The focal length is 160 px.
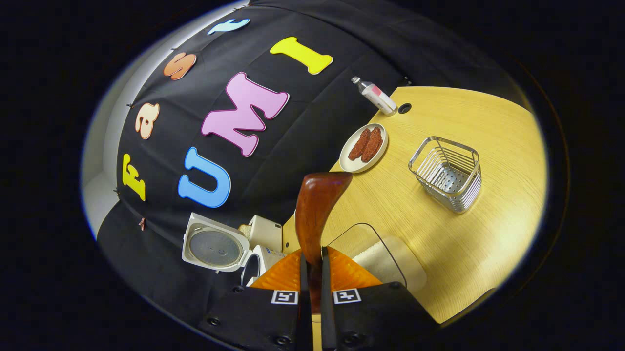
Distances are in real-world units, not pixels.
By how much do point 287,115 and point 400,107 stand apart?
1.480ft

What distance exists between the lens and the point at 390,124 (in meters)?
0.436

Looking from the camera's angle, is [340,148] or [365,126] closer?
[365,126]

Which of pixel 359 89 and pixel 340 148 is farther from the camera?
pixel 340 148

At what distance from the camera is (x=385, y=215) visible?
31.1 cm

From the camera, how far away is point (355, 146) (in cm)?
54.8

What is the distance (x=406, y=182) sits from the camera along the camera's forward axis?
0.303 metres

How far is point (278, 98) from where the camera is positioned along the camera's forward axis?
56.8 cm

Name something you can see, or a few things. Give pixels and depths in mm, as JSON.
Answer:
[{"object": "glossy wooden spoon", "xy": [316, 209], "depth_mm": 93}]

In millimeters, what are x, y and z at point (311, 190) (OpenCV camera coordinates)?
(-1, 8, 90)

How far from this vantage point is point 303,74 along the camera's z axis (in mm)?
527

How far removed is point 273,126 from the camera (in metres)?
0.624

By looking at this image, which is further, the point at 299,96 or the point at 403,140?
the point at 299,96

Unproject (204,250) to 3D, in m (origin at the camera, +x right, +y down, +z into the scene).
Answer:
(-0.366, 0.274, 0.369)

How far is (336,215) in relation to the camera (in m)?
0.462

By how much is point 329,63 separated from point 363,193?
648 mm

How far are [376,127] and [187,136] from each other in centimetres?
83.5

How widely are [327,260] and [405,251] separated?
202 mm
